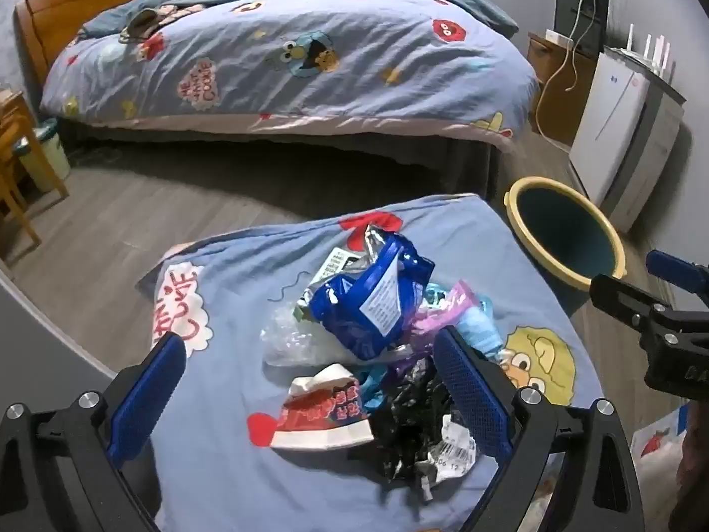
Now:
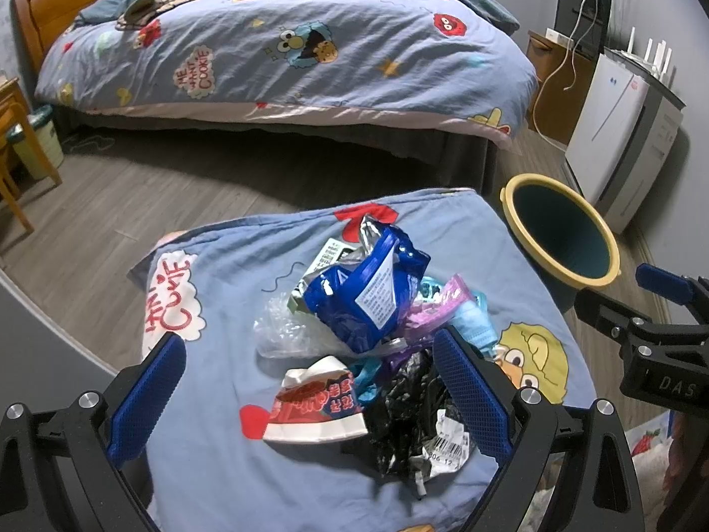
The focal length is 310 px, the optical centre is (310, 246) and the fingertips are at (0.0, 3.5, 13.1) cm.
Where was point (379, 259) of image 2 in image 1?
[383, 267]
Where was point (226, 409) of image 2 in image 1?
[234, 416]
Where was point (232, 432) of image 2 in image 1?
[240, 439]
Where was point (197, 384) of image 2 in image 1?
[205, 391]
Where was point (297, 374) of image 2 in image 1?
[304, 381]
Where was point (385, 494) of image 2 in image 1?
[392, 500]
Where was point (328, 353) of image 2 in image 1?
[334, 361]
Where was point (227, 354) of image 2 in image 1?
[234, 363]
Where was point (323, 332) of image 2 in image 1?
[329, 340]
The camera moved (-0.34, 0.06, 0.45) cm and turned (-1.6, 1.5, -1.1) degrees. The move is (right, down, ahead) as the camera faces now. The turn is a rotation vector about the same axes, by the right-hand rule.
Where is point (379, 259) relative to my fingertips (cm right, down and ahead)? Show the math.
Same point in image 1: (383, 267)
Lens distortion: small
Without the rotation = (383, 267) rotated by (1.6, -1.5, 1.1) degrees = (374, 260)
Shift in x = 374 - 379 = -5 px, too small to triangulate
Depth ~ 28.0 cm
Right of the camera = (x - centre x) * depth / focal length = (379 - 310) * 28.0 / 310 = 6.2 cm
Down from the camera = (y - centre y) * depth / focal length = (259 - 246) * 28.0 / 310 = 1.2 cm
From the fingertips = (right, down, depth) - fingertips = (6.2, 1.2, 28.0) - (0.0, 3.5, 13.1) = (6.2, -2.3, 14.9) cm
Between the fingers? no
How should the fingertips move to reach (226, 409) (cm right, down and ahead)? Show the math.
Same point in image 1: (234, 416)
Lens distortion: too large to triangulate
Depth ~ 26.3 cm
Right of the camera ~ -8.3 cm
Down from the camera ~ 15.8 cm
From the fingertips = (right, down, depth) - fingertips = (-8.3, 15.8, 26.3) - (0.0, 3.5, 13.1) = (-8.3, 12.3, 13.2) cm
Between the fingers? no
